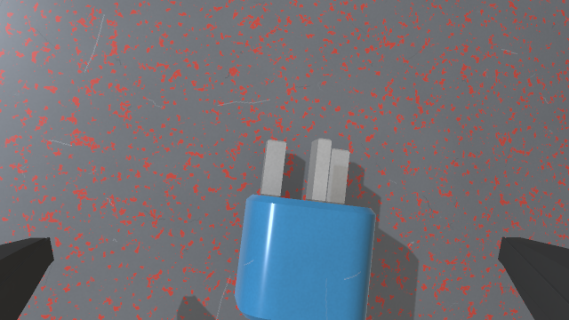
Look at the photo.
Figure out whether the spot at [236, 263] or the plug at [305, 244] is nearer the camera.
The plug at [305, 244]
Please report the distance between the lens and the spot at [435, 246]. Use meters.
Approx. 0.160 m
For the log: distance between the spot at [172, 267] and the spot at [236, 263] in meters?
Approx. 0.021 m
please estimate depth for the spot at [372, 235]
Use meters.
Approx. 0.125 m
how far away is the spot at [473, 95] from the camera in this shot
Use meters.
Approx. 0.167 m
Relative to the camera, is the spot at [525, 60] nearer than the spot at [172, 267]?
No
